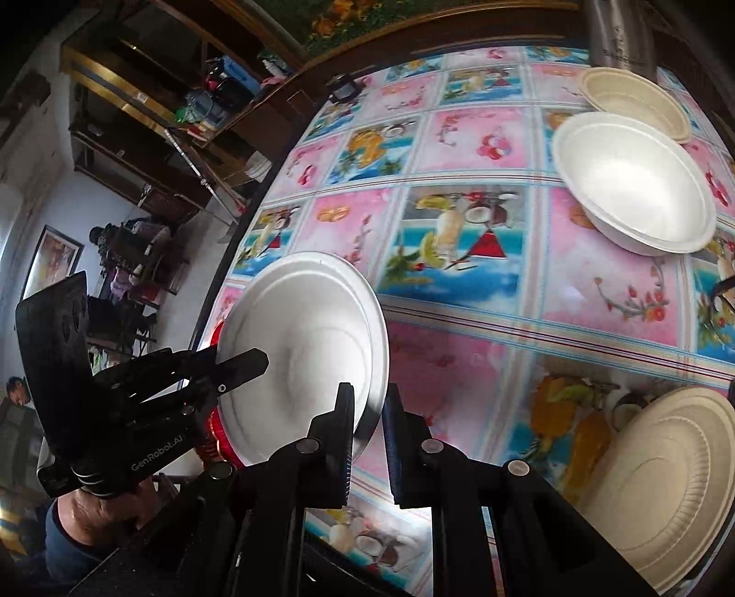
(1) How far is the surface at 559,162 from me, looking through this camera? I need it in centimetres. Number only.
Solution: 15
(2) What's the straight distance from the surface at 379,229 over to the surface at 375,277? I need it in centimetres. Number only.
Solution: 6
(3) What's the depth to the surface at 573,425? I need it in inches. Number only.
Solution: 6
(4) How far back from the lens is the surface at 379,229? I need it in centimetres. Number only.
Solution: 29
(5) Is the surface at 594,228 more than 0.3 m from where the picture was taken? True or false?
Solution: False.
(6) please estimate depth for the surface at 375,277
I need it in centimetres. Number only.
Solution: 27
